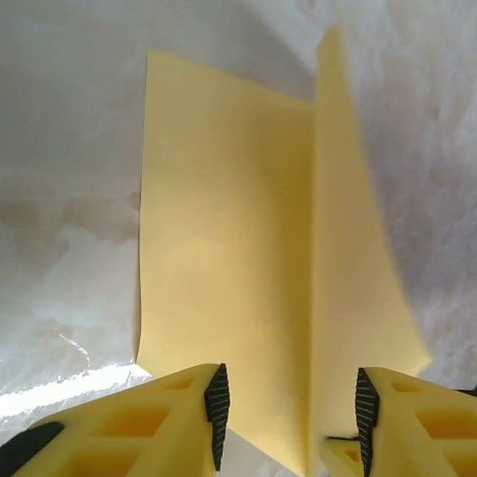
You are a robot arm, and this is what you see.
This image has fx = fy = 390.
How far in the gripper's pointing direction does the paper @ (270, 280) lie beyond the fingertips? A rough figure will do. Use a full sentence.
The fingertips would draw level with the paper @ (270, 280) after a forward move of 9 centimeters.
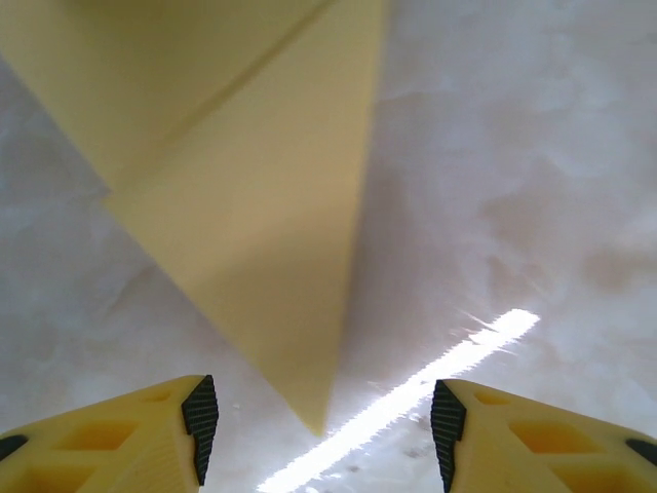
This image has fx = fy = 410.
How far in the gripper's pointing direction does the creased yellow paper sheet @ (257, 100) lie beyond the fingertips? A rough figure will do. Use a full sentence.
The fingertips would draw level with the creased yellow paper sheet @ (257, 100) after a forward move of 6 centimeters.
